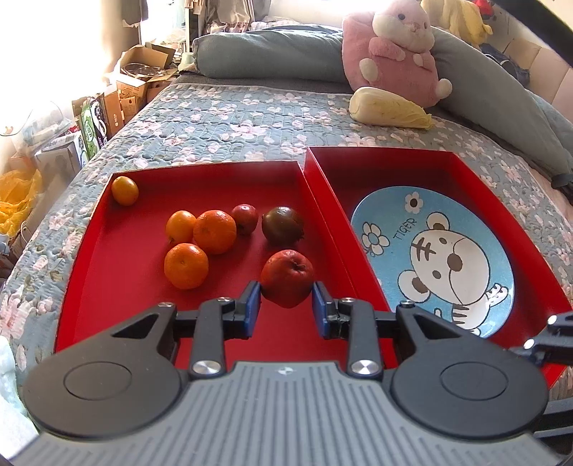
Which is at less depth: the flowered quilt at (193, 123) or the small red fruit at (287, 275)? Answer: the small red fruit
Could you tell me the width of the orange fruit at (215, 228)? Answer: roughly 39 mm
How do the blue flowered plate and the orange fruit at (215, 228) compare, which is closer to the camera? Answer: the orange fruit
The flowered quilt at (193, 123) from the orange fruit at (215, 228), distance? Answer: roughly 312 mm
